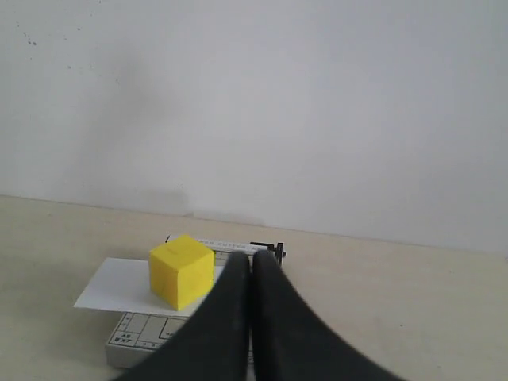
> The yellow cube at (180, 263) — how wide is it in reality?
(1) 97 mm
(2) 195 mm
1
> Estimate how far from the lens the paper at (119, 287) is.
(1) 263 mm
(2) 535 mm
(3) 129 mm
2
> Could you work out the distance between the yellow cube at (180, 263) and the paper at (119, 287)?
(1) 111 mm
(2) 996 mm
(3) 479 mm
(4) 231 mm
1
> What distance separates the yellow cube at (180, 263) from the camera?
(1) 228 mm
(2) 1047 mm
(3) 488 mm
3
